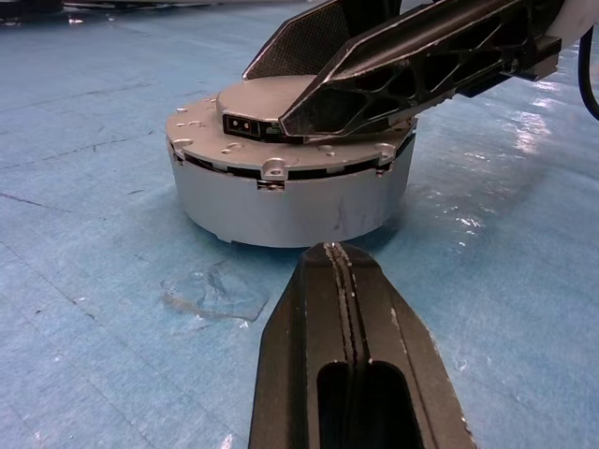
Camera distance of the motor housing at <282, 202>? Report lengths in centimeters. The motor housing at <282, 202> sits about 11.4 cm away.
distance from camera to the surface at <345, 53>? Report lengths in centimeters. 10.3 cm.
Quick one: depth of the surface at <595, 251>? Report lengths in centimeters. I'd say 15.0 cm.
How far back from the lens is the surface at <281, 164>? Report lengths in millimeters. That's 111 mm.
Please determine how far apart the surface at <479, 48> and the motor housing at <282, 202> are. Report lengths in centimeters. It comes to 7.2 cm.
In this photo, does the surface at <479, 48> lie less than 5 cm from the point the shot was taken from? no
